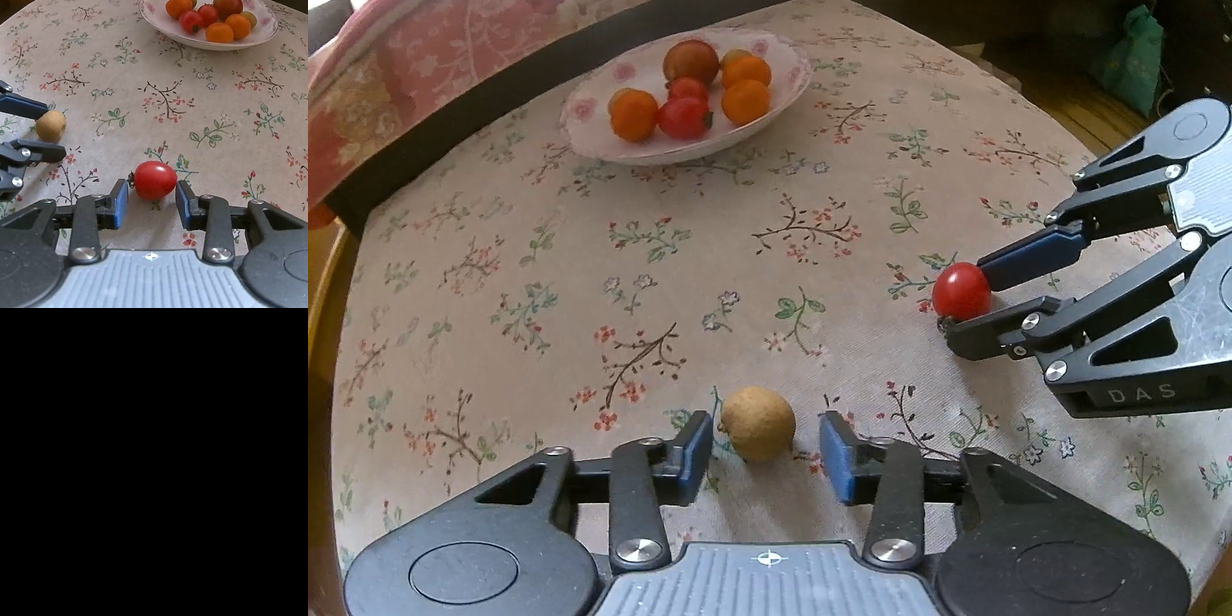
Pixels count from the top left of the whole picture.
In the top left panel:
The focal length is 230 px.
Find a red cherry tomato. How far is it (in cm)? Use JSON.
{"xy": [155, 180], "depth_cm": 13.7}
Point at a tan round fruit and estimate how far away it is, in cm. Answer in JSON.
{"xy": [51, 125], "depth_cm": 18.6}
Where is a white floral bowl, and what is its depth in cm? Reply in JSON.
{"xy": [268, 20], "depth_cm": 24.9}
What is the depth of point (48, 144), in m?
0.167
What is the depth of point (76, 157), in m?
0.193
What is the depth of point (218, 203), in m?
0.092
